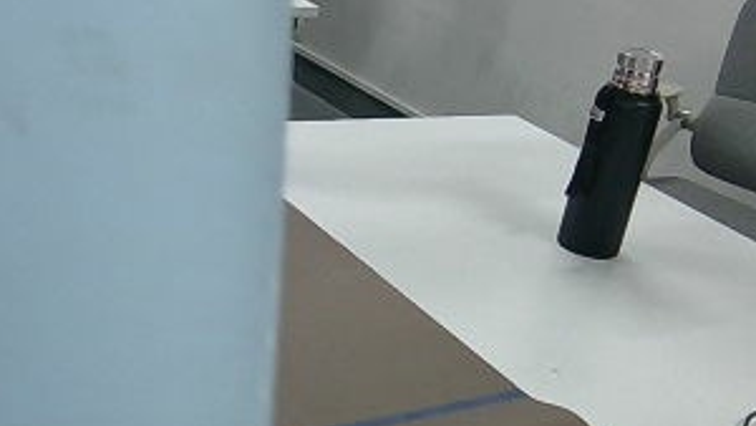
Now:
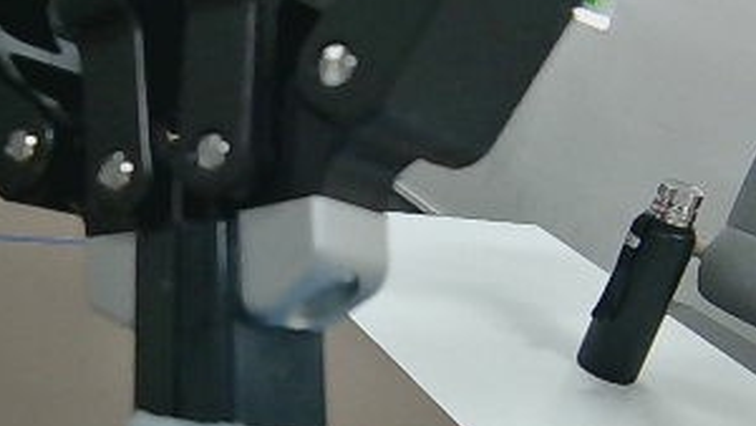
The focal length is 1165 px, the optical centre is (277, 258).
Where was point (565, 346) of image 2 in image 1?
[546, 229]
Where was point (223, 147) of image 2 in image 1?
moved
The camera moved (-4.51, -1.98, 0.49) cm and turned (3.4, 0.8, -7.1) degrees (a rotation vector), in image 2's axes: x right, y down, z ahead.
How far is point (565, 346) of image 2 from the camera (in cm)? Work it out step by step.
In image 1: (546, 229)
Lens distortion: small
Corrected for the turn = (546, 229) rotated by (-3.4, -0.8, 7.1) degrees = (526, 330)
Shift in x = 526 - 565 = -39 px
Pixels from centre = 526 - 277 = 249 px
Depth = (focal length × move right - pixels from centre × move ahead) / shift = (1165 × (-4.51) - 249 × 0.49) / (-39) = (-5254.15 - 122.01) / (-39) = -5376.16 / (-39) = 137.9 cm
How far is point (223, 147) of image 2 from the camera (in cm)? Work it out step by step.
In image 1: it moved, so can't triangulate
Estimated depth ≈ 15.8 cm
